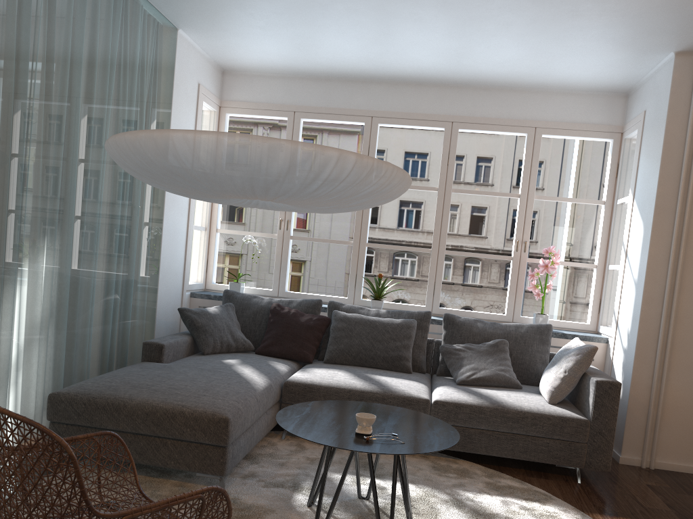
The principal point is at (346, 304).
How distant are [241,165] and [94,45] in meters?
1.77

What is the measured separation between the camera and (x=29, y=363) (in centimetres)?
315

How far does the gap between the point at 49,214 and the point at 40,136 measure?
399mm

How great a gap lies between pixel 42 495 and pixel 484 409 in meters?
2.66

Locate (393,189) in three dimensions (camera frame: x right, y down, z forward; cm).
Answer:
(22, -53, 274)

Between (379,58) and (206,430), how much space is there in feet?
10.5

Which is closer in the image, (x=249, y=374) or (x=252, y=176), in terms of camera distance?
(x=252, y=176)

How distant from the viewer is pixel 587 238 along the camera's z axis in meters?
51.5

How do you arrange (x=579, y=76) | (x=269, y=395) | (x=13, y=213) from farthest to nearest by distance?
(x=579, y=76), (x=269, y=395), (x=13, y=213)

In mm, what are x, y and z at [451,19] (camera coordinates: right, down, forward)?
(665, -1799, 3779)

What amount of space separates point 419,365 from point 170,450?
6.96 ft

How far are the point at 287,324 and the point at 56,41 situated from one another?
236 centimetres

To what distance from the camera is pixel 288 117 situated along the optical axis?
5.28m

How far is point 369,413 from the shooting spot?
2959 mm

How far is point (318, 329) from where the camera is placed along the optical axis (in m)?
4.56

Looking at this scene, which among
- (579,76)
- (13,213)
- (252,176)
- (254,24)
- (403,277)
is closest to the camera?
(252,176)

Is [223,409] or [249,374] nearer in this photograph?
[223,409]

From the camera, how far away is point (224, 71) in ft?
17.5

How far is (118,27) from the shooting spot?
11.9 ft

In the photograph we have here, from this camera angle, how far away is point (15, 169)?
289 centimetres

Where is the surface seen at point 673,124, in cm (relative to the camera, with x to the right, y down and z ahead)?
(217, -119, 397)

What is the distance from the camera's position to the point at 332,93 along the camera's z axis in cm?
522

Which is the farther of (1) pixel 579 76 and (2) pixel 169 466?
(1) pixel 579 76
